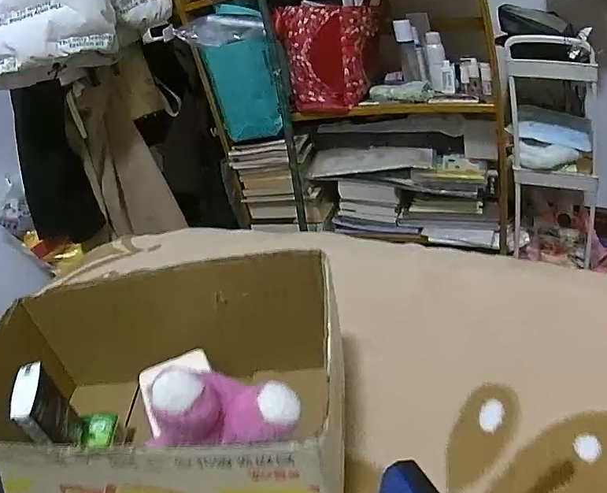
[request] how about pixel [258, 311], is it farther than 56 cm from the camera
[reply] no
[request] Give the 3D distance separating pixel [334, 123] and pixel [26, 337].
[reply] about 95.2 cm
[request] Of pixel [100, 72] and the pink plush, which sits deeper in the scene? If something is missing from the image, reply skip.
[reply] pixel [100, 72]
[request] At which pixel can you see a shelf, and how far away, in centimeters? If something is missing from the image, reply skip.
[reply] [417, 109], 102.5 cm
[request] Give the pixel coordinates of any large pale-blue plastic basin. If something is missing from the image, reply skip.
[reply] skip
